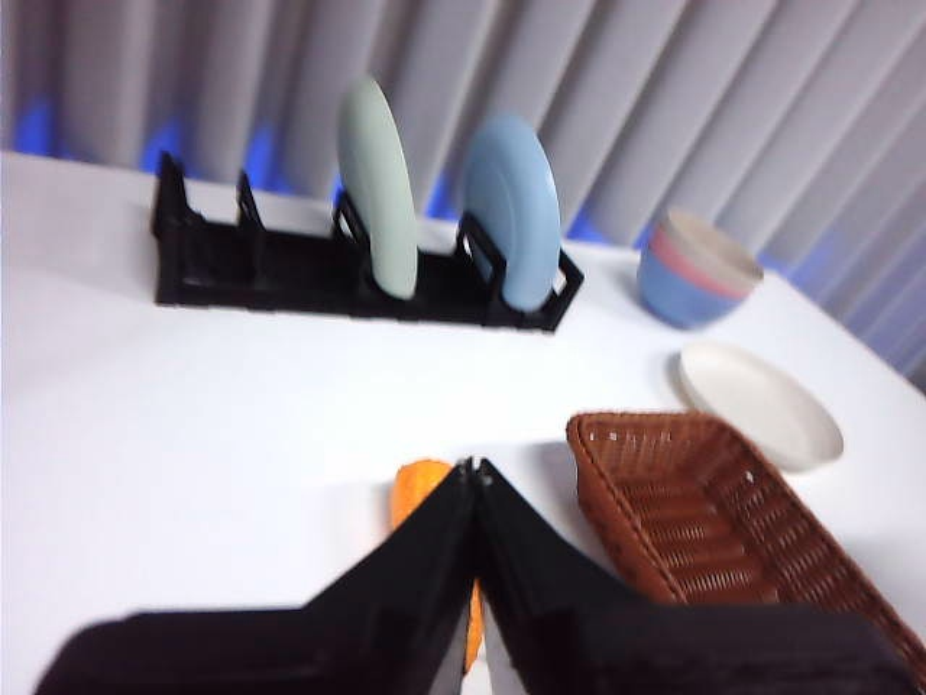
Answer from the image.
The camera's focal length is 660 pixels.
In this image, is the orange corn less than 600 millimetres from the tips of the fingers? Reply YES or NO.
YES.
